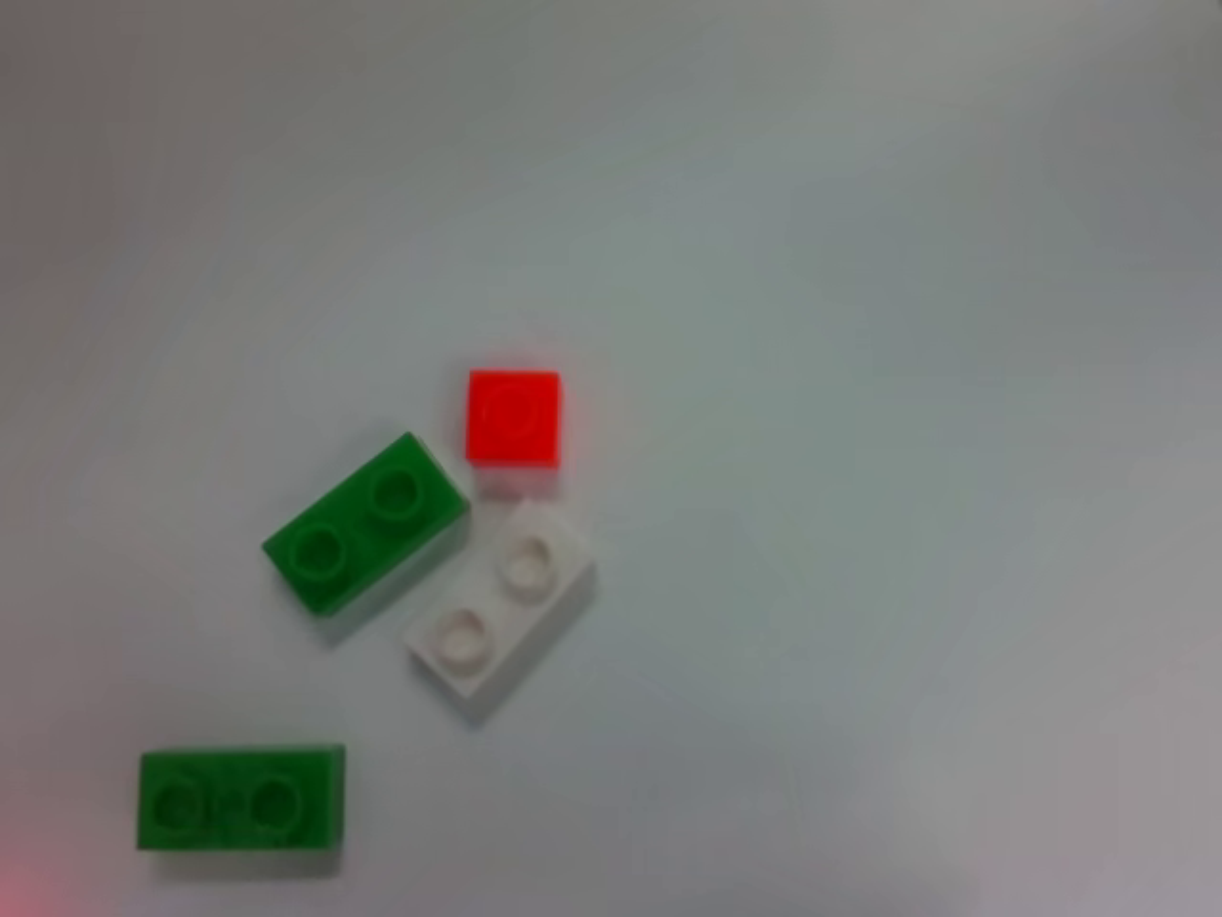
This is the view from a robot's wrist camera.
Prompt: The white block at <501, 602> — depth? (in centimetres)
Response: 19.0 centimetres.

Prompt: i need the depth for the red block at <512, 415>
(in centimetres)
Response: 19.5 centimetres.

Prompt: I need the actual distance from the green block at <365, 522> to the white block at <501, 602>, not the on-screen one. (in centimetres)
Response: 2.6 centimetres.

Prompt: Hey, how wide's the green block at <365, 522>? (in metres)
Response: 0.016 metres.

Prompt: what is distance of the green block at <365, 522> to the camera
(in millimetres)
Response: 193 millimetres.

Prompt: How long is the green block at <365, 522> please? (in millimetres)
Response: 31 millimetres.

